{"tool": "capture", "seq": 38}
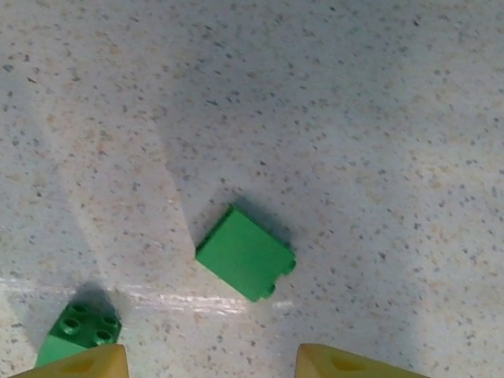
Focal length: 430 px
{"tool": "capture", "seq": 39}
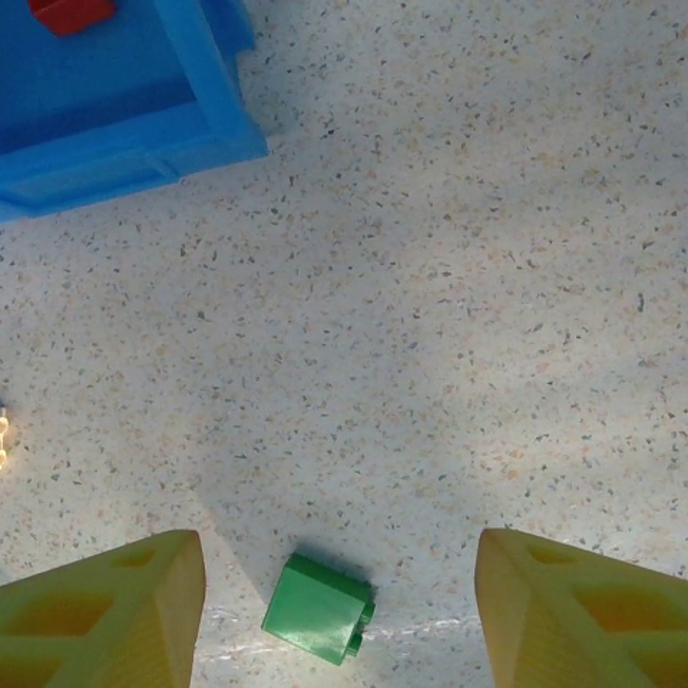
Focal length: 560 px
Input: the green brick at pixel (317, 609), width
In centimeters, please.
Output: 4.1
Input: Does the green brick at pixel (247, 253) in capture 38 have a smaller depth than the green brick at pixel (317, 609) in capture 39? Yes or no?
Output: yes
